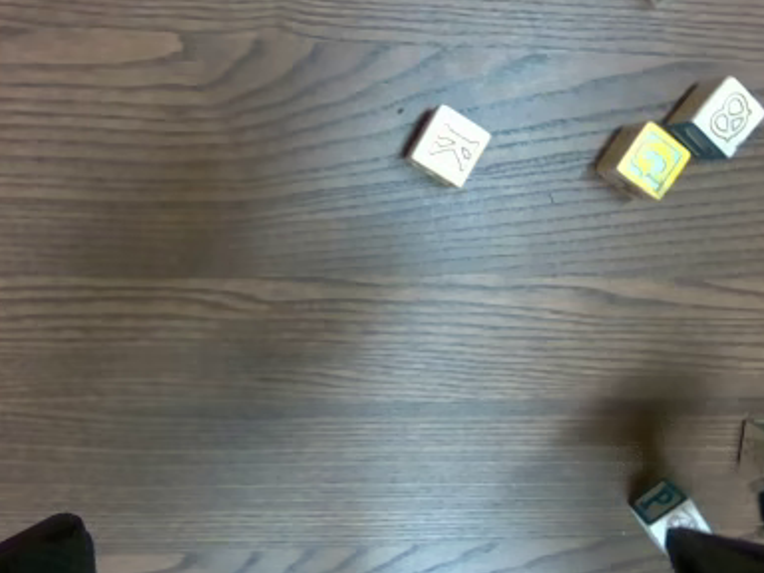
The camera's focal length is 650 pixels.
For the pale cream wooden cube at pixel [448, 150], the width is 30 millimetres.
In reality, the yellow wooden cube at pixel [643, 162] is 37 millimetres wide.
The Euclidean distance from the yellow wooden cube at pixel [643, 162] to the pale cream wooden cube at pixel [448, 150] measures 100 millimetres.
